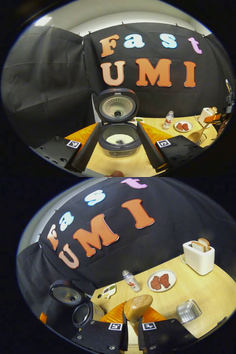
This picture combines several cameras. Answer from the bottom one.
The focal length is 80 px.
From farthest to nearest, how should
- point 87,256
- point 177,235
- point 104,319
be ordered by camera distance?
point 87,256 → point 177,235 → point 104,319

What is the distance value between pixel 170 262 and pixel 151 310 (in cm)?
58.8

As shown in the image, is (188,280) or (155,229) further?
(155,229)

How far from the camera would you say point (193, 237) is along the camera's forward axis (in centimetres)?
41.2

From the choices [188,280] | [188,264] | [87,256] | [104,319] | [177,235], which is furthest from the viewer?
[87,256]

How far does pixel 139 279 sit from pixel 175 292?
0.328m

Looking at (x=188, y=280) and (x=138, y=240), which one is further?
(x=138, y=240)

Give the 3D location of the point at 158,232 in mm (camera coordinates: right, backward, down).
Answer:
(297, -496, -295)

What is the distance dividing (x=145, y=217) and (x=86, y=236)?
49.6 centimetres

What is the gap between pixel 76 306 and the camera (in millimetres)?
429

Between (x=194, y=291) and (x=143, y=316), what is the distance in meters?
0.367

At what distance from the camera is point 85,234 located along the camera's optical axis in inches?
22.77

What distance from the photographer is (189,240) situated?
44.5 cm

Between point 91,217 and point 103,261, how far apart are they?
0.452 metres

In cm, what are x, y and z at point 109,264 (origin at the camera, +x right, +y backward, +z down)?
(-8.0, -71.5, -0.9)

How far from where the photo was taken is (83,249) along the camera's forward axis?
655mm

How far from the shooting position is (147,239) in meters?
0.546

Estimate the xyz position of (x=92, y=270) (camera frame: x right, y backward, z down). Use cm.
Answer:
(-26.3, -77.7, 5.4)

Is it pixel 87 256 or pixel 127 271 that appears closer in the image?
pixel 127 271

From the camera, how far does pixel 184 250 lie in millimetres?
367

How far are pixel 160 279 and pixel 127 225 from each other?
49.1cm

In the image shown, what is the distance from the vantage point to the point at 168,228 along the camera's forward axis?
0.456 m

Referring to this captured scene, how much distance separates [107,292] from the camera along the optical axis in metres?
0.694
